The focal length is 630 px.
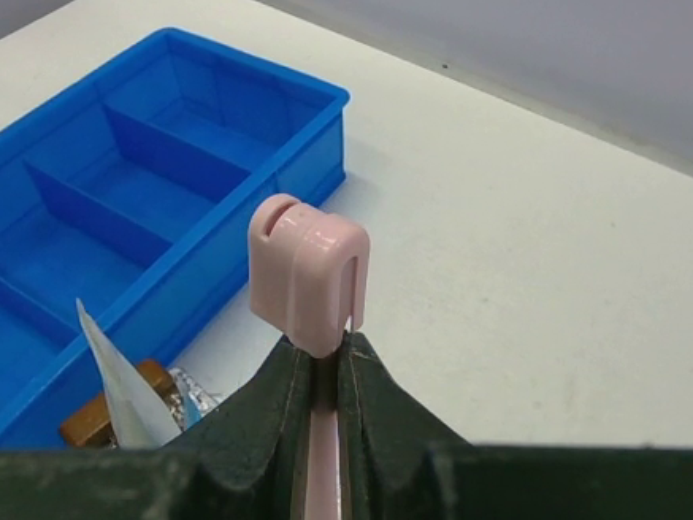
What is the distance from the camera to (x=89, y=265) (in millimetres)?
471

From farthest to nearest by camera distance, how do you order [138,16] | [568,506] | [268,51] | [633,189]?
[138,16], [268,51], [633,189], [568,506]

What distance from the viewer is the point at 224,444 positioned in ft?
0.263

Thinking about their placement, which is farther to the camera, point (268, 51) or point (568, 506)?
point (268, 51)

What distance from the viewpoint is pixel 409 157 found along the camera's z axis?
0.552 metres

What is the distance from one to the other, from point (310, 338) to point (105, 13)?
2.400 feet

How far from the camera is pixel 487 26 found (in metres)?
0.619

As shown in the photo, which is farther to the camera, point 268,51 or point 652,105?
point 268,51

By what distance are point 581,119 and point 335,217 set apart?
1.783 feet

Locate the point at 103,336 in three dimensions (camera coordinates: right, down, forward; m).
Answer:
(-0.094, 0.030, 0.239)

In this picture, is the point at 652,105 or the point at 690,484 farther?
the point at 652,105

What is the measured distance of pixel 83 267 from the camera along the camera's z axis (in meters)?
0.470

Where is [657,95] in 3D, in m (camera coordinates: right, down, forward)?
(0.274, -0.145, 0.554)

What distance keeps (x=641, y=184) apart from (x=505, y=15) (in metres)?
0.210

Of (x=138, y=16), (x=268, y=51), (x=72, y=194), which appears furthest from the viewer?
(x=138, y=16)

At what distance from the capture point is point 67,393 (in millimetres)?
337

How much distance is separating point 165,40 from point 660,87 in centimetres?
43.3

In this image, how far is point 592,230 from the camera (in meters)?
0.491

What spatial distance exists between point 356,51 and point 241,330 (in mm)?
360

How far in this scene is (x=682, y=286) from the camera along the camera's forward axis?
0.454m

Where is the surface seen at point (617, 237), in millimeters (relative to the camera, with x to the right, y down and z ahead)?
(210, -18, 486)

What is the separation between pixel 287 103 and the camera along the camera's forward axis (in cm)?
51.0

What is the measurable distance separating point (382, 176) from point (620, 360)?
0.780 ft
